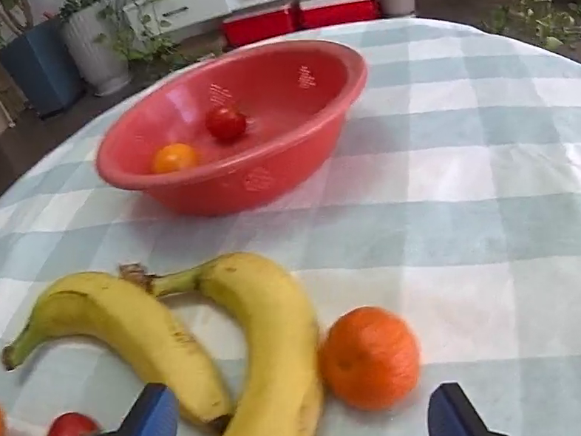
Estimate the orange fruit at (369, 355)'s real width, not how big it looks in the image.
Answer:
38mm
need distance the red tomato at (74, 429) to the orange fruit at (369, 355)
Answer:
132mm
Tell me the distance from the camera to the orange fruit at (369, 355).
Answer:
156mm
